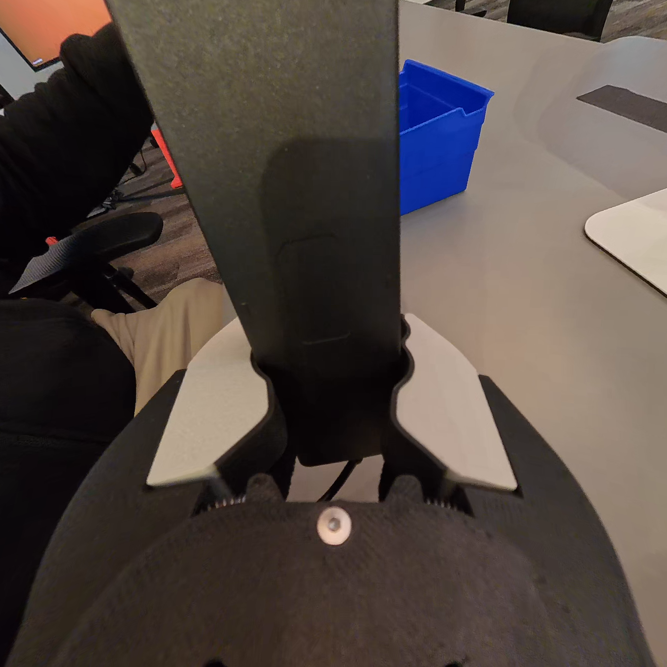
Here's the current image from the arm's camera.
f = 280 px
The blue bin @ x=440, y=144 sits 303 mm from the camera.
Along the camera's viewing axis, the black USB hub @ x=274, y=144 is 57 mm out.
The white mat @ x=631, y=245 is at a depth of 255 mm.
Of the spot at pixel x=85, y=100 and the spot at pixel x=62, y=452, the shallower in depth is the spot at pixel x=62, y=452.
Measured from the camera, the grey table @ x=523, y=361 is 228 mm away.
